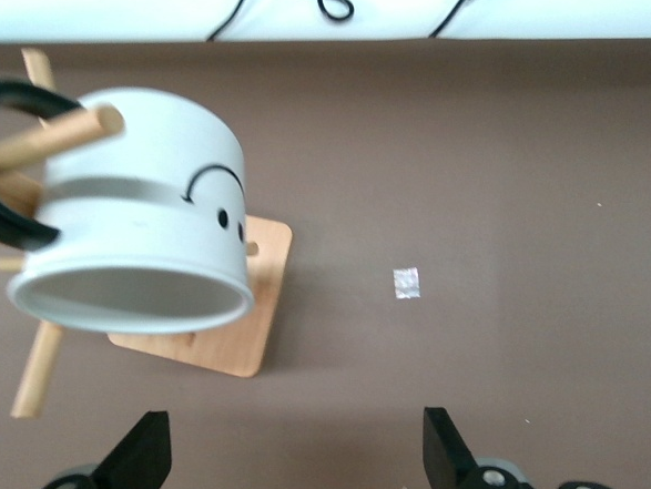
<question>Tell me how far into the scene the cup seen at (135,218) sits, measured from the camera. Round it. Answer in a sentence.</question>
<answer>Relative to the camera, the cup seen at (135,218) sits at a depth of 0.16m.</answer>
<question>Could you estimate how much farther the spot at (27,71) is from the camera than the spot at (222,375)? Round it. Answer in a sentence.</question>
<answer>Seen from the camera, the spot at (27,71) lies further off than the spot at (222,375) by about 0.09m.</answer>
<question>Is the spot at (105,284) in excess of 0.1m from the lens? Yes or no?</question>
<answer>yes</answer>
<question>Distance between the spot at (222,375) and the cup seen at (135,218) please
Round it. Answer in a sentence.</question>
<answer>The spot at (222,375) and the cup seen at (135,218) are 0.31m apart.</answer>
<question>How far does the spot at (616,260) lie from the point of view of this shot? Round it. Answer in a sentence.</question>
<answer>Looking through the camera, the spot at (616,260) is about 0.43m away.</answer>
<question>Am I right that the spot at (407,255) is closer to the camera than the spot at (49,344), or not? Yes or no?</question>
<answer>no</answer>
